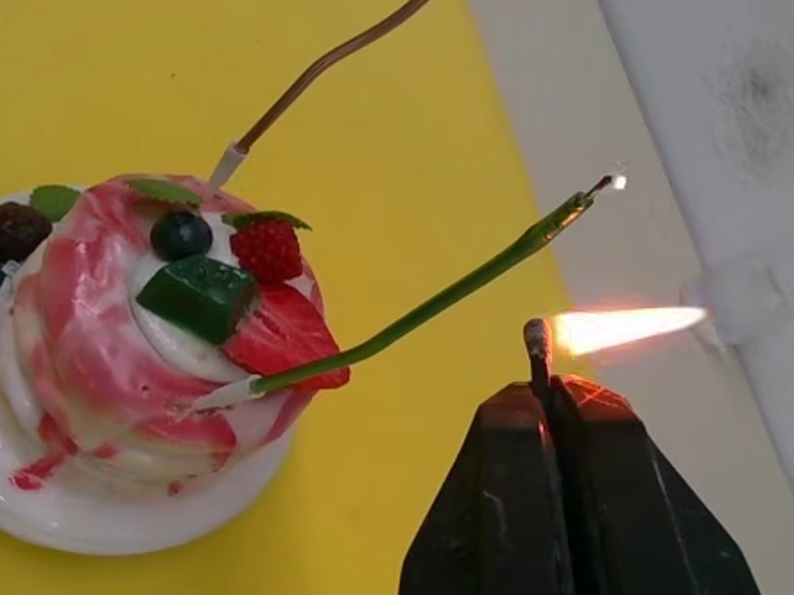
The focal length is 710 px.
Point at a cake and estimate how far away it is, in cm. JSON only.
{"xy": [160, 291], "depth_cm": 17.2}
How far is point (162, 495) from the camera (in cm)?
21.2
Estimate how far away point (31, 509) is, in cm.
19.2
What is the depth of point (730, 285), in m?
0.60
